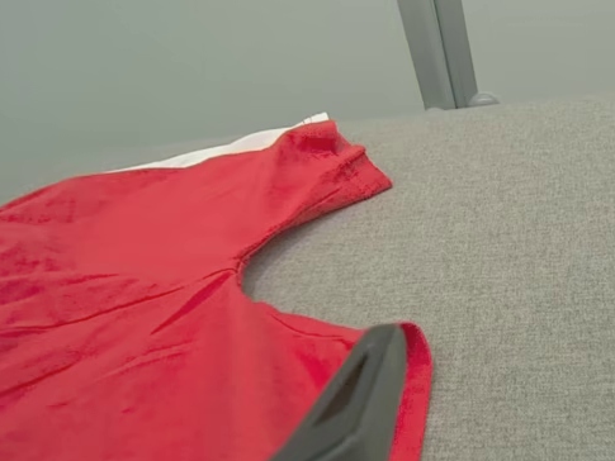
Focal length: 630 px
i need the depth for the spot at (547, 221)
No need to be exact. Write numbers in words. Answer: Twenty-seven centimetres.
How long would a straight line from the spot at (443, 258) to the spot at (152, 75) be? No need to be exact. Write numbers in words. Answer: Sixty-four centimetres.
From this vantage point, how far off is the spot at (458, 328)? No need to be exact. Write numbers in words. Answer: Twenty-three centimetres.
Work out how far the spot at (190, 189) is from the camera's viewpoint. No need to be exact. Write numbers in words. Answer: Forty centimetres.
